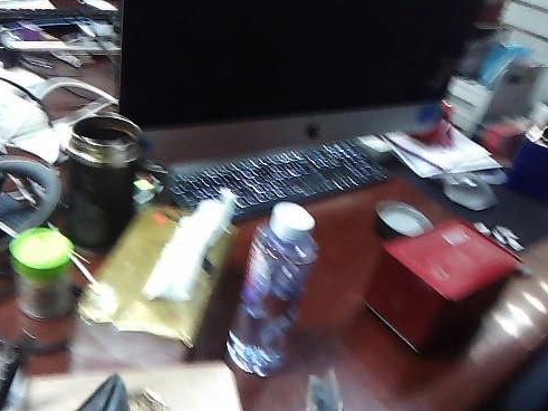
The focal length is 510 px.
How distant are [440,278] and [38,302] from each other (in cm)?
41.9

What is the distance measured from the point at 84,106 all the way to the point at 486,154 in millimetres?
816

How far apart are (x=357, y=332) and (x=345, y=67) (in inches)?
15.99

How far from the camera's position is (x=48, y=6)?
135.8 cm

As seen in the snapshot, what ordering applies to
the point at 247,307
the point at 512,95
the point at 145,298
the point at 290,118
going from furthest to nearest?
the point at 512,95
the point at 290,118
the point at 247,307
the point at 145,298

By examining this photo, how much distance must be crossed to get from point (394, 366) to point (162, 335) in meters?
0.276

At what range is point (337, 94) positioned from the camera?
807mm

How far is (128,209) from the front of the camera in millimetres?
598

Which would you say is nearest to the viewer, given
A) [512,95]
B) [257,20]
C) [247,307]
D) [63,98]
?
[247,307]

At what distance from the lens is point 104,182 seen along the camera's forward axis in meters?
0.557

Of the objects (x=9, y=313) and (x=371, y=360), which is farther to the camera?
(x=371, y=360)

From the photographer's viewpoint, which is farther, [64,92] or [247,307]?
[64,92]

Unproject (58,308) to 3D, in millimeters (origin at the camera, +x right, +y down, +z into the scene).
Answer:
(-221, 106, 520)

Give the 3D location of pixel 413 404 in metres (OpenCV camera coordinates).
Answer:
(0.143, 0.204, 0.533)

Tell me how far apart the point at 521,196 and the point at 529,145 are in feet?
0.325

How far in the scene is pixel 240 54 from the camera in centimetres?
65.5

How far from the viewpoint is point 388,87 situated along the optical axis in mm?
874

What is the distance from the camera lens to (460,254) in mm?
610

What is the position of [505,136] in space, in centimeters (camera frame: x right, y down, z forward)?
(49.9, -14.9, 111.1)

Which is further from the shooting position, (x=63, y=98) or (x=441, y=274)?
(x=63, y=98)

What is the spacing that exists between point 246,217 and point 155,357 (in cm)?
33.0

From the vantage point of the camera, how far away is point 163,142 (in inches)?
26.02

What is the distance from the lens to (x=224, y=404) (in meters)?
0.380
